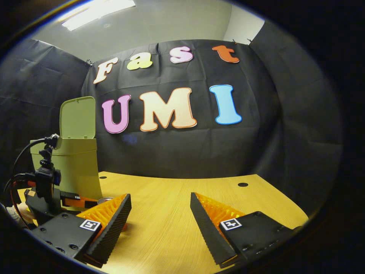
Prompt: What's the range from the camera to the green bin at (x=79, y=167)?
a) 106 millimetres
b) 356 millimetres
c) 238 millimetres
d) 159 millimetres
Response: c

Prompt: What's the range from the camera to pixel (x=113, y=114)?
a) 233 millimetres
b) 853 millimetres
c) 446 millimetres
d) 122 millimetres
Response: b

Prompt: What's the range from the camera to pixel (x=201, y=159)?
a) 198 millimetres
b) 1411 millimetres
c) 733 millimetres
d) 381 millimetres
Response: c

